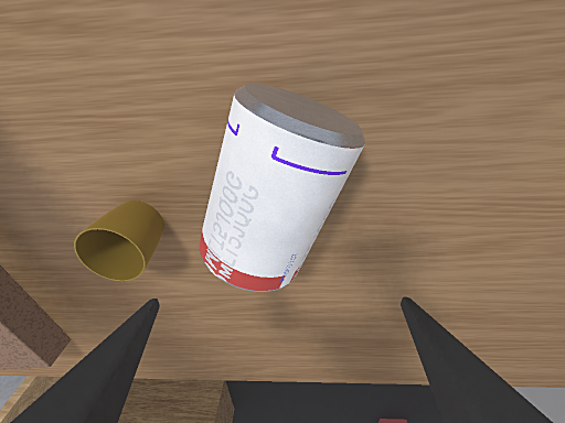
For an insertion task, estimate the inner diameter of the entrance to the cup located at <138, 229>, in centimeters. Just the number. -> 4.8
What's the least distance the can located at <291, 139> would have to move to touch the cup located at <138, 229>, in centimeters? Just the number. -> 4.3
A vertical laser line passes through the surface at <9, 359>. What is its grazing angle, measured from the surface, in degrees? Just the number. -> 90
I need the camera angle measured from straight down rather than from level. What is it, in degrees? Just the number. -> 32
